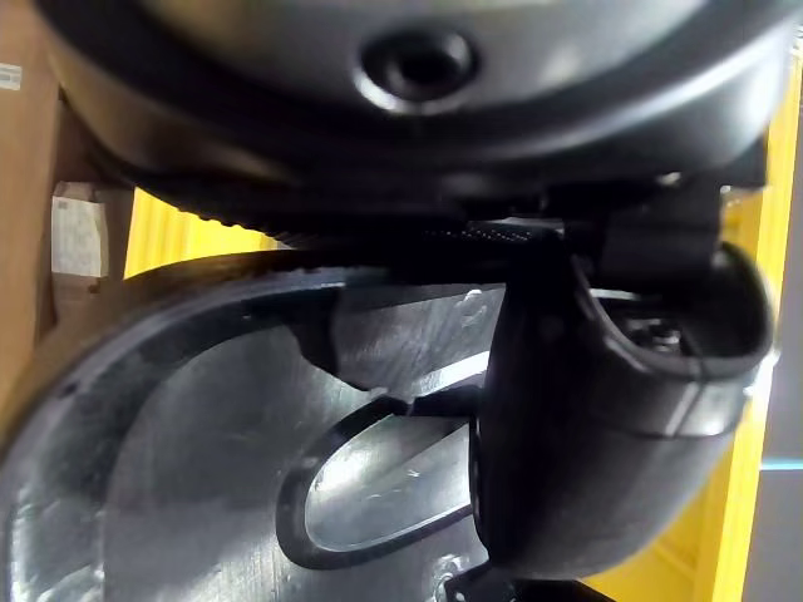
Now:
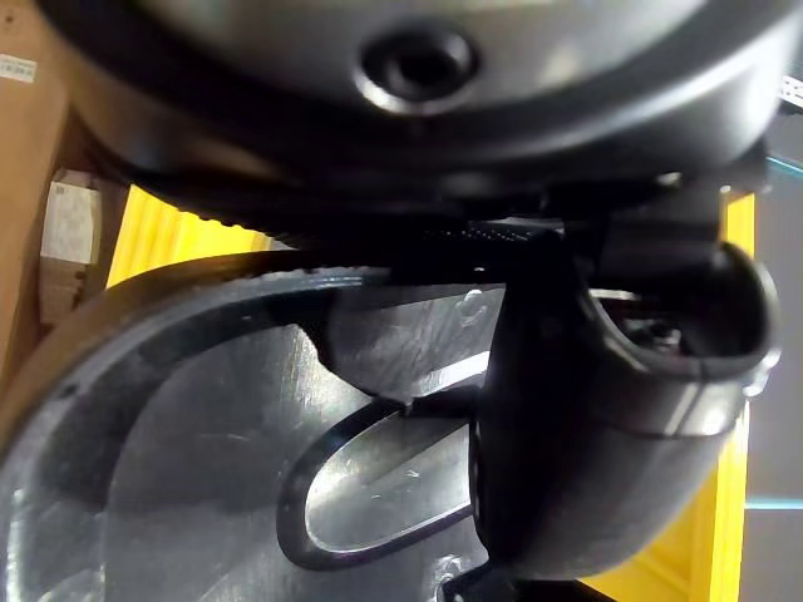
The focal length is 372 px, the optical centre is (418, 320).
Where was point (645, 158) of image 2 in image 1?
on the gripper
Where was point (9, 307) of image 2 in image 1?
[28, 323]
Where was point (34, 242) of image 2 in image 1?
[43, 259]
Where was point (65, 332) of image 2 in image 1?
on the gripper
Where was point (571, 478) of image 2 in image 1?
on the gripper
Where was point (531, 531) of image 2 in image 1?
on the gripper
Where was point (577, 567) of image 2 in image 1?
on the gripper
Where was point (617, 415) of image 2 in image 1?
on the gripper
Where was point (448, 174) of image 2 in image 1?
on the gripper
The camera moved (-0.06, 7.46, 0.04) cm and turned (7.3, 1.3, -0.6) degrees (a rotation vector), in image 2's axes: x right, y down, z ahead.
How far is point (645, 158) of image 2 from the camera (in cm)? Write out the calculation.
Match in image 1: it moves with the camera, so can't triangulate
Depth by eye ≈ 4.5 cm
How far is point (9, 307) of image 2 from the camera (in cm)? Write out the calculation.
Match in image 1: (28, 323)
Lens distortion: small
With the camera's turn undone = (28, 323) rotated by (-7.3, -1.3, 0.6) degrees = (6, 367)
Parallax in y = 367 − 307 = 60 px
Pixels from centre = 367 − 320 = 47 px
Depth = (focal length × move down − pixels from centre × move ahead) ÷ parallax = (372 × 7.46 − 47 × 0.04) ÷ 60 = (2775.12 − 1.88) ÷ 60 = 2773.24 ÷ 60 = 46.2 cm
